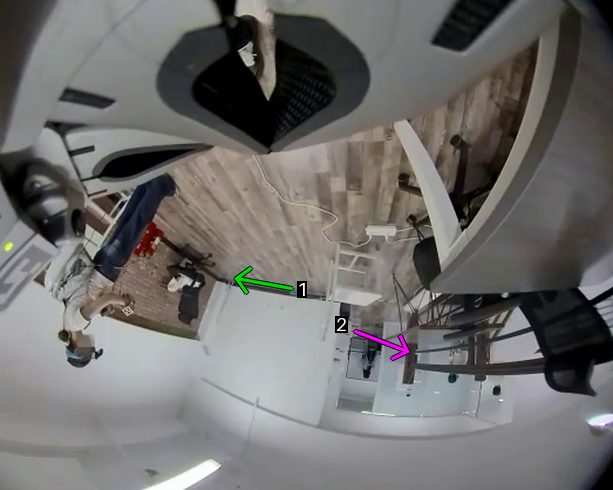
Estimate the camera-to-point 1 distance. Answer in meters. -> 3.29 meters
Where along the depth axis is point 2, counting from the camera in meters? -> 2.35 meters
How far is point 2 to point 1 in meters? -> 3.20 meters
